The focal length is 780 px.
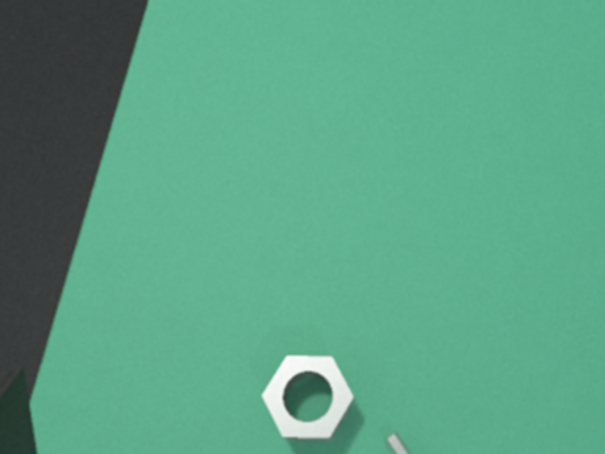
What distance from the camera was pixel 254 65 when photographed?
0.475 m

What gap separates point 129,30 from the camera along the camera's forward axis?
1.613 metres

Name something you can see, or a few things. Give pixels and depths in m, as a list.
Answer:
- nut (296, 374): 0.391 m

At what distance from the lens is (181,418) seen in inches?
15.97

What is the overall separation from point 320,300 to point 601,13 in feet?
0.819

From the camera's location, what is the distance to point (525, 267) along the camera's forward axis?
0.418 m

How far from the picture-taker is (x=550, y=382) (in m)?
0.396

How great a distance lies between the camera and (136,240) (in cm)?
44.1

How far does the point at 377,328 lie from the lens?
41.3 centimetres

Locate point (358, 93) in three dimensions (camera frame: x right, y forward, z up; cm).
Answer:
(3.3, 46.3, 7.9)

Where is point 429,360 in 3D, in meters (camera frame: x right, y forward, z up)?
(0.066, 0.405, -0.069)

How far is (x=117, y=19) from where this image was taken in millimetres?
1625
